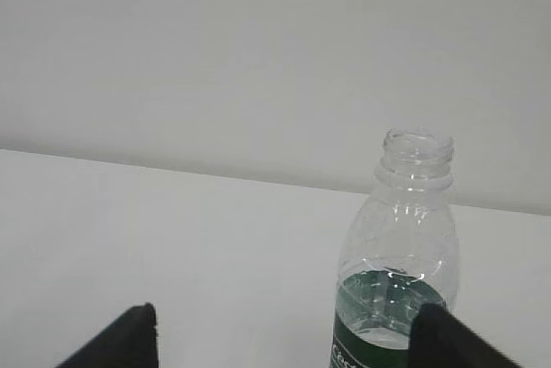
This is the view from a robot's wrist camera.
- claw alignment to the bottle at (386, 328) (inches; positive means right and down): [+2.0, +2.5]
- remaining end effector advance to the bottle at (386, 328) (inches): 3.2
